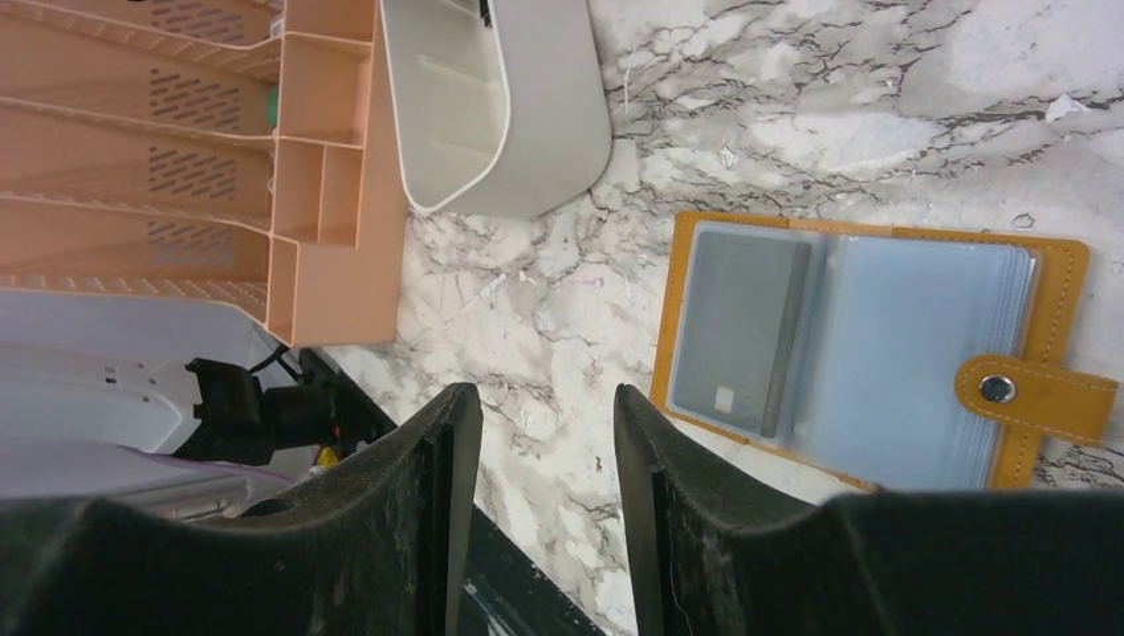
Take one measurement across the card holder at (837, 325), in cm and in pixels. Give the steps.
Real span ≈ 15.8 cm
Edge pixels: (660, 339), (1063, 370)
Span in pixels = √((1063 - 660)² + (370 - 339)²) = 404 px
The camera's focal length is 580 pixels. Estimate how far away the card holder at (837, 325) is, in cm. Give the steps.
Depth = focal length × real span / span in pixels = 580 × 15.8 / 404 = 22.7 cm
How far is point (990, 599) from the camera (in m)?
0.030
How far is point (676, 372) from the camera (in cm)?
28.4
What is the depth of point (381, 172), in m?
0.467
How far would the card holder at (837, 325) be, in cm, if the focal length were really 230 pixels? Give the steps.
Depth = focal length × real span / span in pixels = 230 × 15.8 / 404 = 9.0 cm
